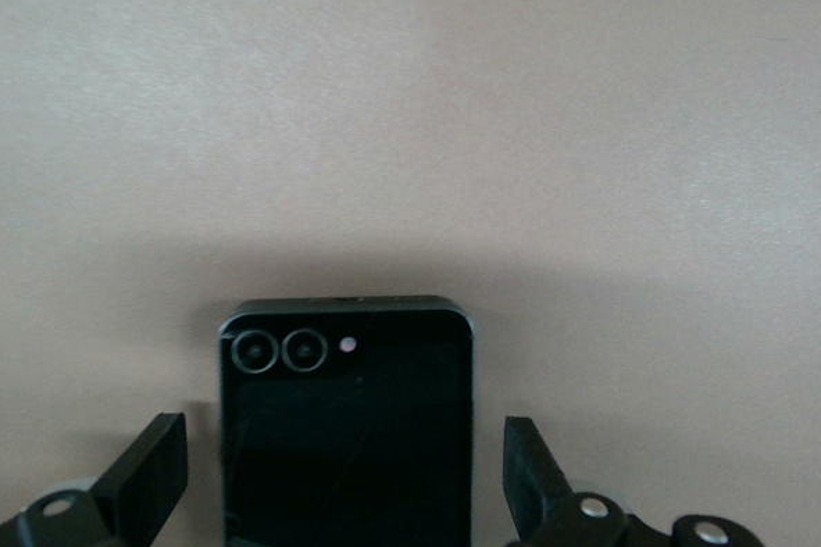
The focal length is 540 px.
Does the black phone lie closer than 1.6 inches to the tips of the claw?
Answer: Yes.
